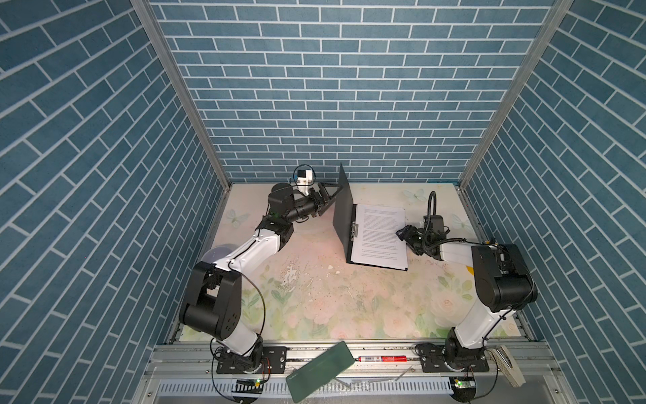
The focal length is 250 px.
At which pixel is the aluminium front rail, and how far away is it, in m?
(186, 361), 0.761 m
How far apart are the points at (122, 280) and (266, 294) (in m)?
0.409
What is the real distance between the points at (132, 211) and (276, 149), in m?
0.593
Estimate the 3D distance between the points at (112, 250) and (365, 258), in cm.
77.4
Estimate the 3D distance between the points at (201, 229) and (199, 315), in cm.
69.7
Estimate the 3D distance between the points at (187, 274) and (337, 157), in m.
0.790
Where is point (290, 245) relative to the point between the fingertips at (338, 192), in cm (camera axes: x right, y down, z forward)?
-13.4, 15.4, -11.1
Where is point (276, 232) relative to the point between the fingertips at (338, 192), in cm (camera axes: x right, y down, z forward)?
-16.1, 11.1, -16.1
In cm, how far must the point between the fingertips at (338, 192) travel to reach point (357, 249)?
30.5
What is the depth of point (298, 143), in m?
1.101
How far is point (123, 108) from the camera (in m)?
0.662
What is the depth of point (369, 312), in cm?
84.8
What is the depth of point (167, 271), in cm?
83.3
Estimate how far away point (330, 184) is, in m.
0.732
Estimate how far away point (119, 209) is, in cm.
64.9
